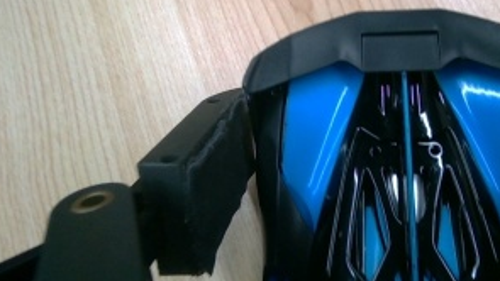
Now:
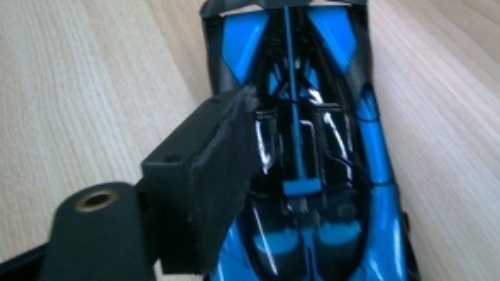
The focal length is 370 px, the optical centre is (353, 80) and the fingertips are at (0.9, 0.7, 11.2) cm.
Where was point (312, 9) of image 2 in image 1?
[448, 72]
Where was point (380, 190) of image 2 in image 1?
out of view
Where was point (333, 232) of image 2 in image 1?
out of view
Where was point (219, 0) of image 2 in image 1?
[282, 55]
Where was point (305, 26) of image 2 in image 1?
[432, 105]
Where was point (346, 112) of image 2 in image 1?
out of view
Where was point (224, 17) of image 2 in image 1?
[288, 82]
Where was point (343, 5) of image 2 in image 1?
out of view
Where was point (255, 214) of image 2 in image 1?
out of view
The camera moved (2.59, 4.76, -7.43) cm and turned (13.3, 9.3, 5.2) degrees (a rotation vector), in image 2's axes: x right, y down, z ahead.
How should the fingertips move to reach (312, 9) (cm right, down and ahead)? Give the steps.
Same point in image 1: (448, 72)
Lens distortion: small
With the camera's turn undone = (448, 72) rotated by (-13.3, -9.3, -5.2) degrees = (390, 152)
Shift in y = 152 - 9 = 143 px
Pixels from centre = 152 - 80 = 72 px
Depth = (focal length · move down - pixels from centre · move ahead) / shift = (370 · 4.76 - 72 · (-7.43)) / 143 = (1761.2 - (-534.96)) / 143 = 2296.16 / 143 = 16.1 cm
Right of the camera = (x - centre x) · depth / focal length = (312 - 353) · 16.1 / 370 = -1.8 cm
Down from the camera = (y - centre y) · depth / focal length = (9 - 80) · 16.1 / 370 = -3.1 cm
Offset = (right, down, depth) - fingertips = (-1.8, -3.1, 16.1) - (0.9, 0.7, 11.2) = (-2.7, -3.8, 4.9) cm
Would closing now pinch that exact spot? no
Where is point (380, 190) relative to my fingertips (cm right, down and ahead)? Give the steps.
Same point in image 1: out of view, so can't triangulate
Depth by eye ≈ 12.7 cm
Right of the camera = (x - centre x) · depth / focal length = (380 - 353) · 12.7 / 370 = 0.9 cm
Down from the camera = (y - centre y) · depth / focal length = (190 - 80) · 12.7 / 370 = 3.8 cm
Offset = (right, down, depth) - fingertips = (0.9, 3.8, 12.7) - (0.9, 0.7, 11.2) = (0.0, 3.1, 1.5) cm
Would closing now pinch that exact spot? no
